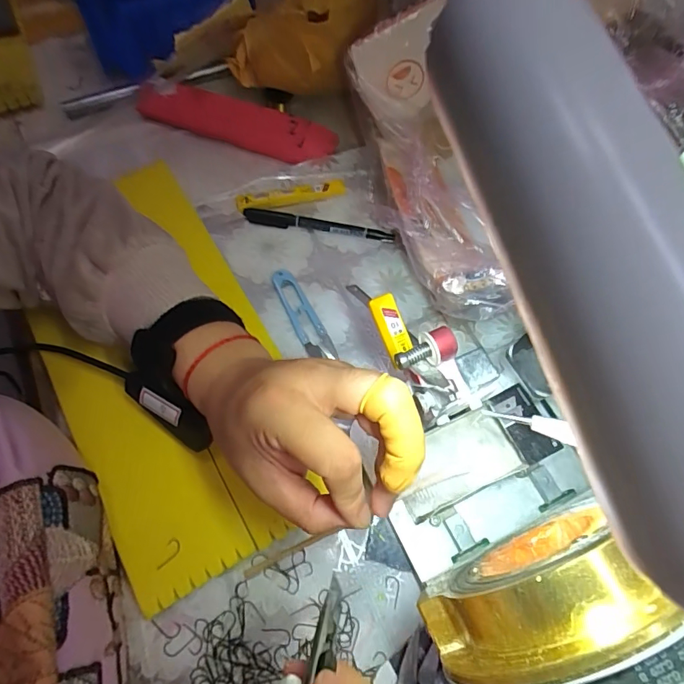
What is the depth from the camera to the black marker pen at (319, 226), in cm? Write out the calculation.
Edge pixels: (242, 213), (396, 239)
Real size across the view ≈ 14.5 cm
Size in the image = √((396 - 242)² + (239 - 213)²) = 156 px
Focal length ≈ 460 px
Depth = focal length · real size / size in the image = 460 · 14.5 / 156 = 42.8 cm
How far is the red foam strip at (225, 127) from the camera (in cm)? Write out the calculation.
Edge pixels: (140, 93), (334, 152)
Real size across the view ≈ 21.1 cm
Size in the image = √((334 - 140)² + (152 - 93)²) = 203 px
Depth = focal length · real size / size in the image = 460 · 21.1 / 203 = 47.8 cm
